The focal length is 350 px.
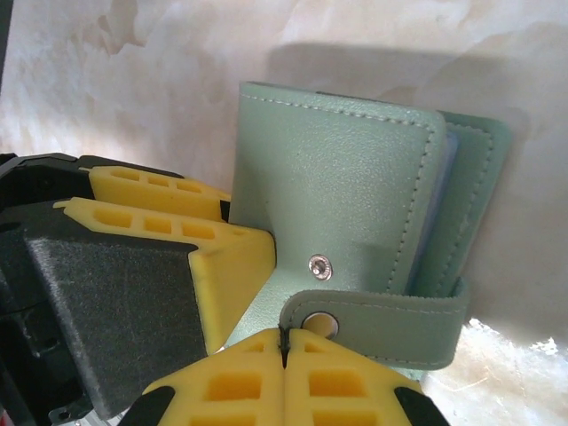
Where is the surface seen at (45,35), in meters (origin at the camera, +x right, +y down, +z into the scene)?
(-0.160, -0.121, 0.232)

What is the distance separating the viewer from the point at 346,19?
0.106 meters

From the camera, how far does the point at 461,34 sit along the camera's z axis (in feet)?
0.291

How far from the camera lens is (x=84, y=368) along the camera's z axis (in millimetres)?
92

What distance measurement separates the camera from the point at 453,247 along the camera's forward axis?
3.72 inches

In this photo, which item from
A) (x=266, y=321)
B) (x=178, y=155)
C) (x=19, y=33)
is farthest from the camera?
(x=19, y=33)

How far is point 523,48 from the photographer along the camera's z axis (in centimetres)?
8.2

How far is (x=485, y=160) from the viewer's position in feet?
0.286

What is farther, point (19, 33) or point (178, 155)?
point (19, 33)

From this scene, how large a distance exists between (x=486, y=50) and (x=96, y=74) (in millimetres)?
203

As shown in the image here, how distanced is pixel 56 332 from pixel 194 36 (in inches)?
4.82

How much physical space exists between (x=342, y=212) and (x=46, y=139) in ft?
0.881

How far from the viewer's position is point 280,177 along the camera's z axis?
110mm

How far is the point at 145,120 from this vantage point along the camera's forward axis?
18.2 cm

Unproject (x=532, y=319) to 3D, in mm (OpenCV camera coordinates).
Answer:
(66, 27, 93)

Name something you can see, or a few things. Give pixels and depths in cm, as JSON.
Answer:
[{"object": "snap stud", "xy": [318, 266], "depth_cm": 11.1}]

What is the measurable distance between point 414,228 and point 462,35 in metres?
0.051

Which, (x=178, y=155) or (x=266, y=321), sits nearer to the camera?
(x=266, y=321)
